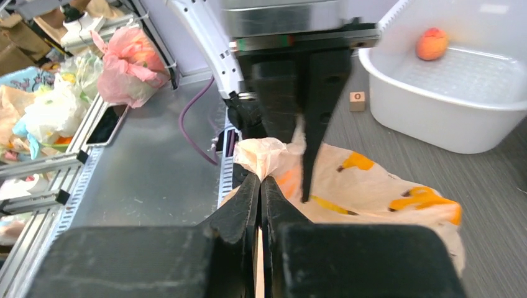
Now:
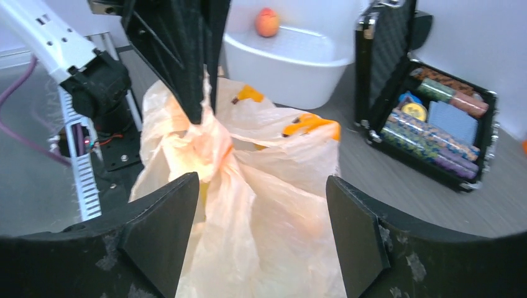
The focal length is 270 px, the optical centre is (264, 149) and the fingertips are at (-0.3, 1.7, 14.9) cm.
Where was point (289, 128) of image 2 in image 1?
[397, 202]
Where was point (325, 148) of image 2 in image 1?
[441, 230]
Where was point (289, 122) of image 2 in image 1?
[397, 195]
